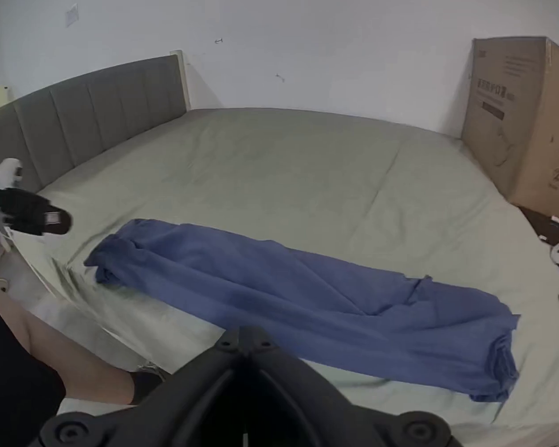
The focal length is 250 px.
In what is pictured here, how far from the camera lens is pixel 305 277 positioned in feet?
1.103

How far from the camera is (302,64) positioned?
1.079 metres

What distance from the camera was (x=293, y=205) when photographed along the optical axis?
0.504 m

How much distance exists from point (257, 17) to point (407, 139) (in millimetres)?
915

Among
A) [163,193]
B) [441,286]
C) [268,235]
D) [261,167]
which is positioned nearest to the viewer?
[441,286]

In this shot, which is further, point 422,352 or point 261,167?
point 261,167

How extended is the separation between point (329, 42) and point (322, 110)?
34.6 cm

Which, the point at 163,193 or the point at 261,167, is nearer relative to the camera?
the point at 163,193

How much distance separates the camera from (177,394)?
0.188 feet

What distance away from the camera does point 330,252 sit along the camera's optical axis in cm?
40.0

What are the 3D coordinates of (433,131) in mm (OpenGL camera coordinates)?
(746, 432, -1025)

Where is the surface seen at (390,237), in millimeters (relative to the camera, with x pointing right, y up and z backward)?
(201, -24, -429)

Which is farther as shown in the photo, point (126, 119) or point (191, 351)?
point (126, 119)

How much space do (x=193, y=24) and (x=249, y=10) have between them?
347mm

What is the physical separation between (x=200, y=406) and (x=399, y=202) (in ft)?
1.800

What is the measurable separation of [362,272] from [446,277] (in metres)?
0.157

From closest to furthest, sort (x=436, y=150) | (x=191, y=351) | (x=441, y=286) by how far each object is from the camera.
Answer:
(x=191, y=351), (x=441, y=286), (x=436, y=150)

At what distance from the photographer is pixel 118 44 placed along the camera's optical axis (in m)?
1.209

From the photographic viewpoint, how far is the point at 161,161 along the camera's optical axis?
0.709m

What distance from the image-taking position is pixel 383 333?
0.265 metres

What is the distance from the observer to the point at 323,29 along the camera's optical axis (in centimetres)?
94.1

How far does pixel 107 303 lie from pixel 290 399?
39.8 centimetres

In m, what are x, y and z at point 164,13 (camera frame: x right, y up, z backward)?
(-0.619, 1.254, -1.032)
